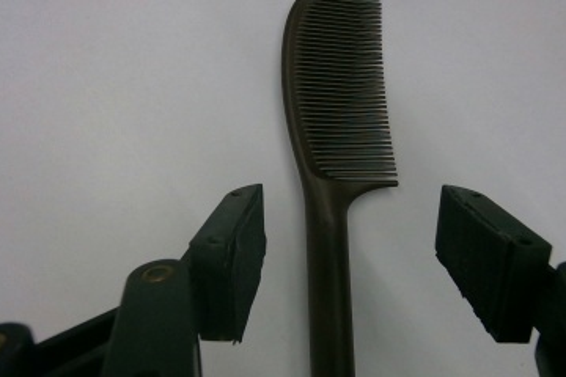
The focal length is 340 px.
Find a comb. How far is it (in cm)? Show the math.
Pixel: (340, 118)
Opposite edges: (302, 190), (396, 181)
Size in pixels = √((396 − 302)² + (190 − 181)²) = 94 px
Actual size ≈ 4.6 cm
Depth = focal length × actual size ÷ size in pixels = 340 × 4.6 ÷ 94 = 16.6 cm
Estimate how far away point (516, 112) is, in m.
0.18
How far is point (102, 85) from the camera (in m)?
0.16
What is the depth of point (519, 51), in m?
0.19
